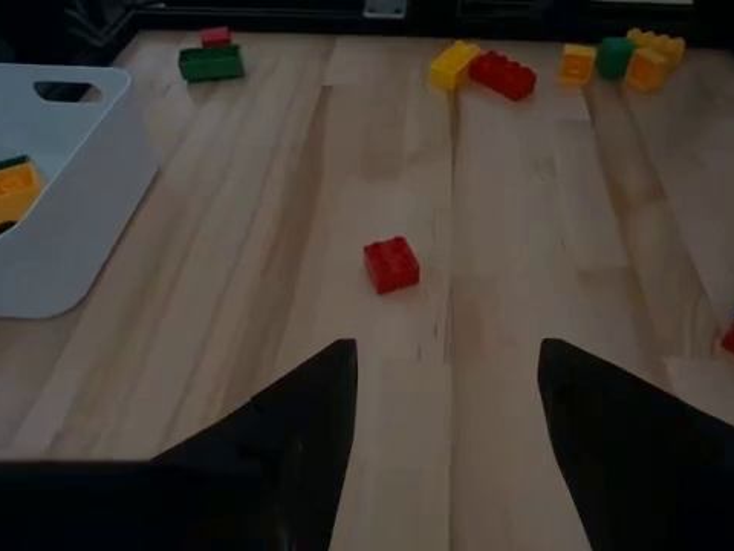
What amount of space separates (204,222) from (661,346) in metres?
0.355

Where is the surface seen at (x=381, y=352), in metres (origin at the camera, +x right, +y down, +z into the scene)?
(0.010, 0.051, 0.324)

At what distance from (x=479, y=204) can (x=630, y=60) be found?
0.921 feet

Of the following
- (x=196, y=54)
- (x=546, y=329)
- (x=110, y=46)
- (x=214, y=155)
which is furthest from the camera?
(x=110, y=46)

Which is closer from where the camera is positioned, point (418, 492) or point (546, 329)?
point (418, 492)

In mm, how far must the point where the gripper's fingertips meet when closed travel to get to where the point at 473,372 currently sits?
213

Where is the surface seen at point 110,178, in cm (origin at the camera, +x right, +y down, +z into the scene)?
(-19.0, -7.2, 38.5)

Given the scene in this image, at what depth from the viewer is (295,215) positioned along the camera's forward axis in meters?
0.413

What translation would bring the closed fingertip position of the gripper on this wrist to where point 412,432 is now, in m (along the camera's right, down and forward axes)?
(0.007, 0.072, 0.181)

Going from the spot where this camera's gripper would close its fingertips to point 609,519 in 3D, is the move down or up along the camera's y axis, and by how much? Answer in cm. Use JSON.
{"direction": "down", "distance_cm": 1.8}

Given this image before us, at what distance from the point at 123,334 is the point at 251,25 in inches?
17.59

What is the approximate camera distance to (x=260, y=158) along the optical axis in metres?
0.464

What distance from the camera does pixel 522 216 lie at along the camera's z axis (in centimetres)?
39.8

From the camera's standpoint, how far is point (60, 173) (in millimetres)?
328

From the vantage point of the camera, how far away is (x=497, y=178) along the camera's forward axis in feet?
1.407

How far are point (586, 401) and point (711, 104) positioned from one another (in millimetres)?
560

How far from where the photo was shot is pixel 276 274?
1.223 feet

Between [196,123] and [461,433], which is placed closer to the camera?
[461,433]

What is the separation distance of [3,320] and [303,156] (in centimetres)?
25.9

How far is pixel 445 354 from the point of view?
1.054 feet

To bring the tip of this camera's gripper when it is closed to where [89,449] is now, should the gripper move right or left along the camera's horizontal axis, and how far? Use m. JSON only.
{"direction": "left", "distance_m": 0.179}

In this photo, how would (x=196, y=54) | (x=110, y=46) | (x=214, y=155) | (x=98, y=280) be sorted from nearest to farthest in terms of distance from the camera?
(x=98, y=280), (x=214, y=155), (x=196, y=54), (x=110, y=46)

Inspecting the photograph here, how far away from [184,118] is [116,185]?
0.490ft

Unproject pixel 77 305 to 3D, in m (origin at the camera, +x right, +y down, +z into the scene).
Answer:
(-0.204, 0.021, 0.366)

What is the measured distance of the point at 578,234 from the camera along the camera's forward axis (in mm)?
382

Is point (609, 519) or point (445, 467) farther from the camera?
point (445, 467)

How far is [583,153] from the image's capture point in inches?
17.52
